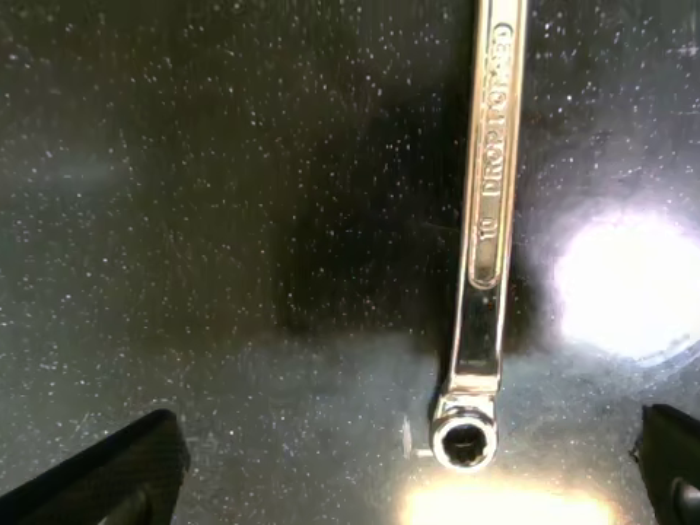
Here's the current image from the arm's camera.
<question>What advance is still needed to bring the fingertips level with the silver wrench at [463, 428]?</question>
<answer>2.4 cm</answer>
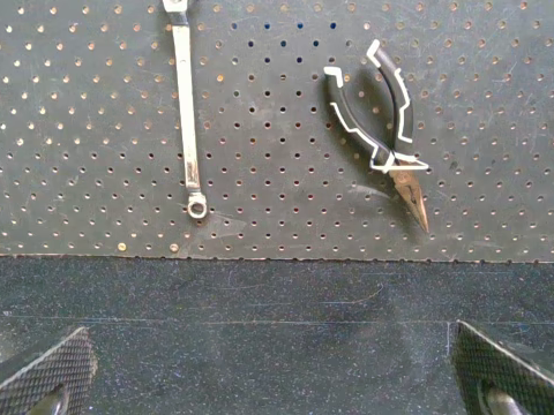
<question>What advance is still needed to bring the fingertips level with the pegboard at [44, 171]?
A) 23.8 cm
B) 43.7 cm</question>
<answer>A</answer>
